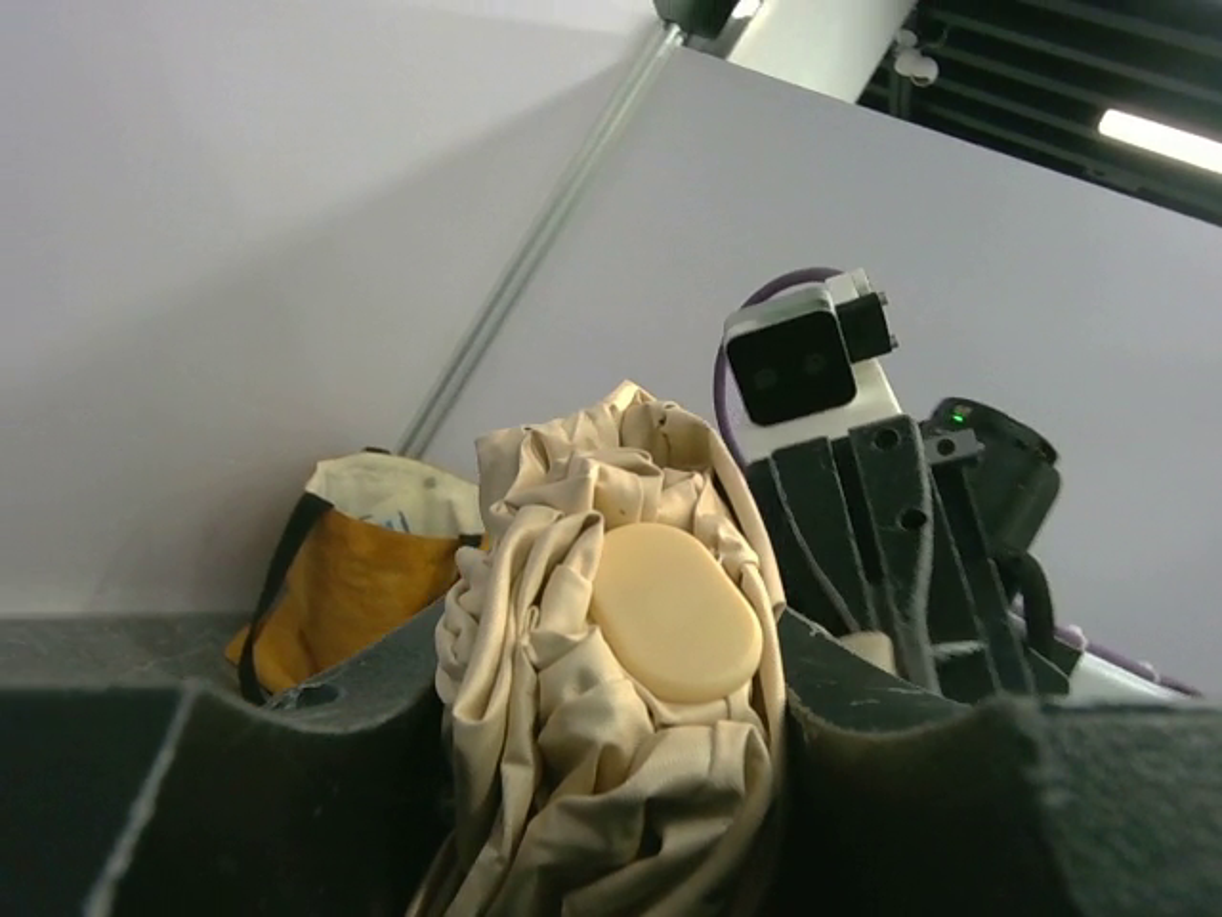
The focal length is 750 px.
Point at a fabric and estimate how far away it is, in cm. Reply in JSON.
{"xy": [608, 801], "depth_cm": 7.3}
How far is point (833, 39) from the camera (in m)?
1.762
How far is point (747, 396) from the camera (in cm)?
28.4
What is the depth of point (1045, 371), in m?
0.797
